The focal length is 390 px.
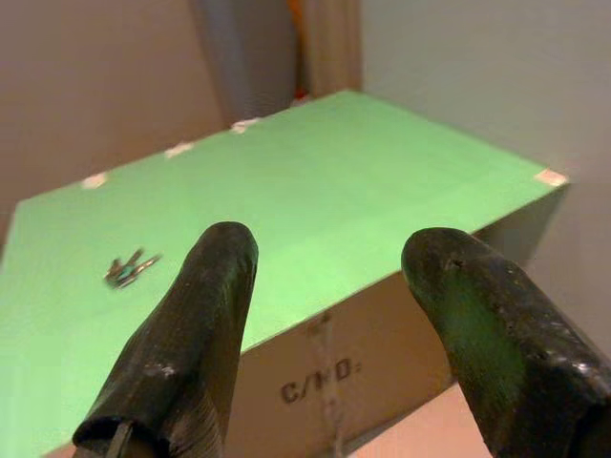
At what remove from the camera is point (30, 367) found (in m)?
0.34

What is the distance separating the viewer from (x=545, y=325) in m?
0.06

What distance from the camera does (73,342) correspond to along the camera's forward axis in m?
0.36

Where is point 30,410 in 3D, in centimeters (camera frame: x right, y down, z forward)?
(-22.0, 14.9, 30.9)

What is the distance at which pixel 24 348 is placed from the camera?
362mm

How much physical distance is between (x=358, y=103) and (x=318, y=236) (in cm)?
45.4

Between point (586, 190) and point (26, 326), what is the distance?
0.61m

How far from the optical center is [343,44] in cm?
93.1

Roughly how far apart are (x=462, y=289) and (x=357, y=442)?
2.304 feet

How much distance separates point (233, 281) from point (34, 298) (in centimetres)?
44.4

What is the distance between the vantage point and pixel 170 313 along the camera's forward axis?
6.3cm

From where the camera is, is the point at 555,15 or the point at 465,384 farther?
the point at 555,15

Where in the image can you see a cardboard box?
(372, 373)

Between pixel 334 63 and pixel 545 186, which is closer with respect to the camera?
pixel 545 186

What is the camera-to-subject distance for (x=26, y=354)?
355 mm

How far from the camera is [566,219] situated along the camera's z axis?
46.2 cm

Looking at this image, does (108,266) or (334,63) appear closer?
(108,266)

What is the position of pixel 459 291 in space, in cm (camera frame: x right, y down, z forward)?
(3.1, 1.3, 7.7)
